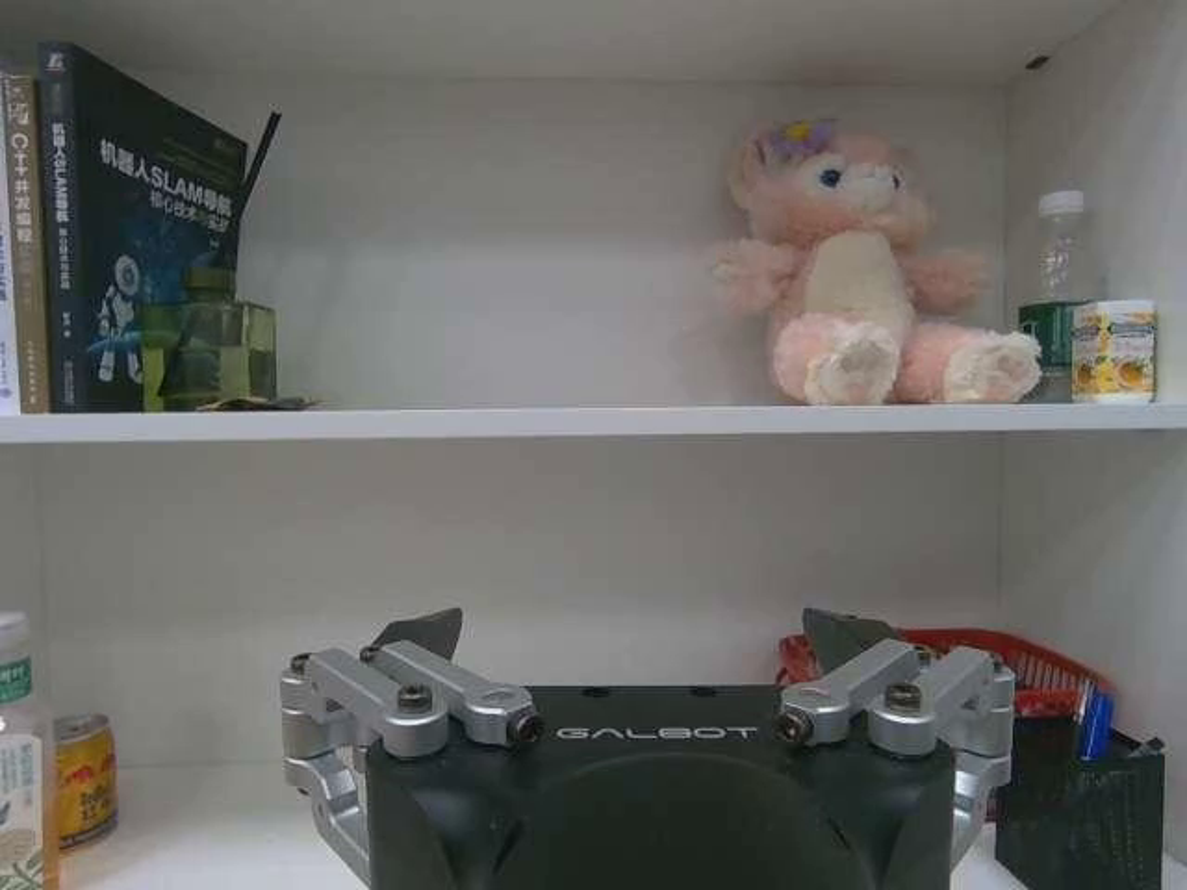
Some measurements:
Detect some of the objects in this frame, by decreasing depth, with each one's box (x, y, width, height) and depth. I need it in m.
1. red plastic basket: [779, 629, 336, 89]; 0.665 m
2. pink plush toy: [714, 121, 325, 283]; 0.626 m
3. clear plastic bottle: [1020, 191, 80, 211]; 0.601 m
4. gold drink can: [54, 714, 63, 137]; 0.577 m
5. green glass bottle: [141, 267, 135, 145]; 0.571 m
6. dark blue book: [39, 43, 208, 369]; 0.564 m
7. yellow white container: [1072, 300, 85, 104]; 0.553 m
8. blue pen: [1079, 692, 36, 68]; 0.526 m
9. clear plastic bottle: [0, 612, 59, 278]; 0.501 m
10. brown book: [0, 76, 50, 337]; 0.500 m
11. black mesh pen holder: [996, 719, 169, 171]; 0.490 m

